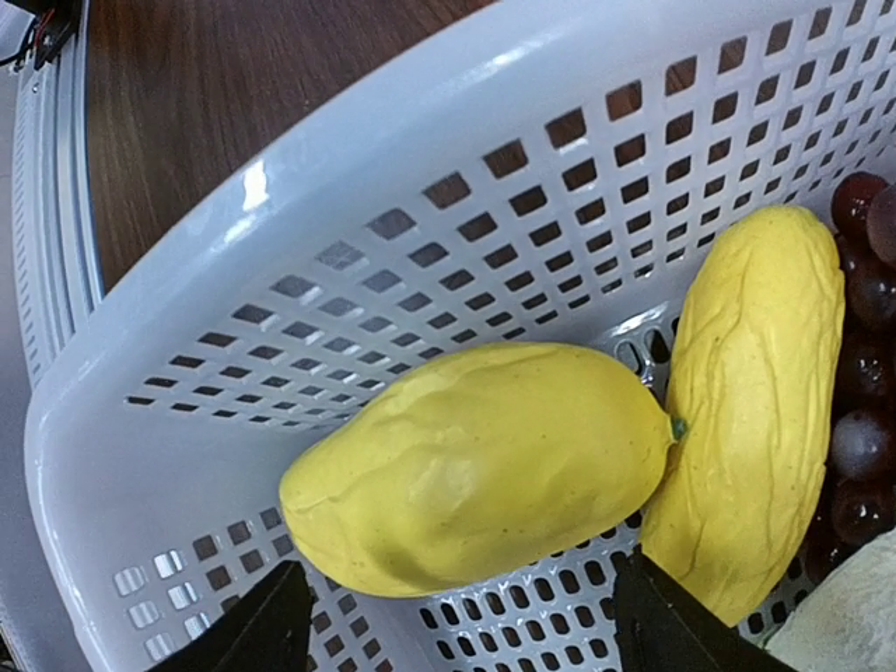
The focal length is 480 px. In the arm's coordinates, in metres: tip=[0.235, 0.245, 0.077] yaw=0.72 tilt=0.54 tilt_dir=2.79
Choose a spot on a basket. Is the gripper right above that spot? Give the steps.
Basket: at (534, 181)
Going straight down, the gripper lands at: (471, 573)
Error right in the picture ≈ 0.018 m
Error up in the picture ≈ 0.078 m
Picture right, in the arm's axes = (cos(yaw), sin(yaw)) = (cos(0.72), sin(0.72)) = (0.752, 0.659)
Picture up, in the arm's axes = (-sin(yaw), cos(yaw)) = (-0.659, 0.752)
Move = error right × picture right + error up × picture up = 0.018 × (0.752, 0.659) + 0.078 × (-0.659, 0.752) = (-0.038, 0.071) m
New position = tip + move = (0.235, 0.245) + (-0.038, 0.071) = (0.197, 0.316) m
Length of the move = √((-0.038)² + 0.071²) = 0.081 m
Lined up (within 0.02 m)? 0.081 ≥ 0.02, so no
